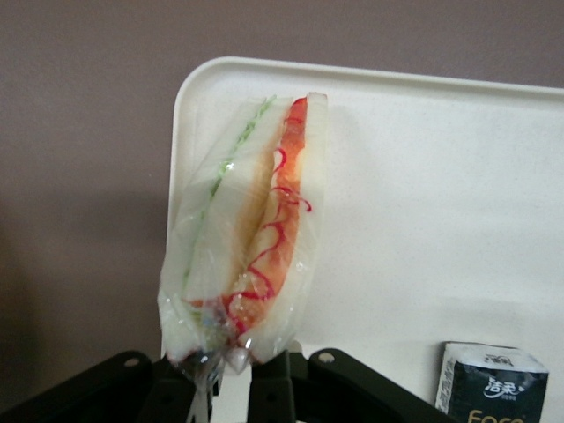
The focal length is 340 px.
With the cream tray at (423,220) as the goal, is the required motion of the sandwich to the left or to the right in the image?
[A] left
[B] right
[B]

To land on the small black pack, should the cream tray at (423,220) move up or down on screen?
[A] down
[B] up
[A]

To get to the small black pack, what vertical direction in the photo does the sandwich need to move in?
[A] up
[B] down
[B]

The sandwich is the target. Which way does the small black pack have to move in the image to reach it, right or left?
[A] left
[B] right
[A]

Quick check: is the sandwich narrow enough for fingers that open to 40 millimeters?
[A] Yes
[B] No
[B]

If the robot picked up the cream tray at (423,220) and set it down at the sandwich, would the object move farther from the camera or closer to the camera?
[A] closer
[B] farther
[A]

